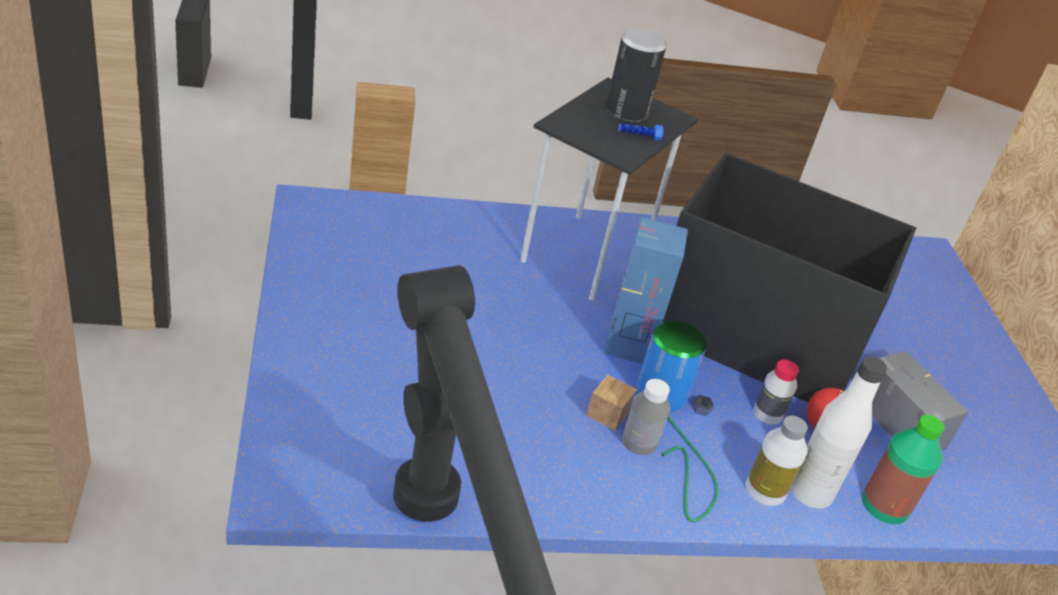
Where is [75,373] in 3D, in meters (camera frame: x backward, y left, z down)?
(-2.178, 0.908, 0.153)

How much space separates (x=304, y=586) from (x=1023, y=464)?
4.574 ft

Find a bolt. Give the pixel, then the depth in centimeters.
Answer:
(643, 130), 157.1 centimeters

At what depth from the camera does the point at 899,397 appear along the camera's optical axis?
1.52m

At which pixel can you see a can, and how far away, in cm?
[636,74], 155.3 cm

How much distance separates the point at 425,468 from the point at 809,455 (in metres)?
0.50

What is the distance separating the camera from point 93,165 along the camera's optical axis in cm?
241.0

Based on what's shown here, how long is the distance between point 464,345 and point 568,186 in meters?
2.44

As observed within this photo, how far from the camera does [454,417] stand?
113.0 centimetres

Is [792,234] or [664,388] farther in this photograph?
[792,234]

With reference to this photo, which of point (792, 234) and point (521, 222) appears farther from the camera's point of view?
point (521, 222)

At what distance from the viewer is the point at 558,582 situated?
92.13 inches

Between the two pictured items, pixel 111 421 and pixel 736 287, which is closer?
pixel 736 287

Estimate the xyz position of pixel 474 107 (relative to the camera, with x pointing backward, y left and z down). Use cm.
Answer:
(-383.1, 19.4, -67.1)

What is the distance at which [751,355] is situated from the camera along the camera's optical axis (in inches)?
62.22

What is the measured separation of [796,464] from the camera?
1.37 meters

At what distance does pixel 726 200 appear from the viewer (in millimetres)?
1691

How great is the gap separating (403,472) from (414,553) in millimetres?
1086

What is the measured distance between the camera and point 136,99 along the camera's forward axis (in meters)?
2.31
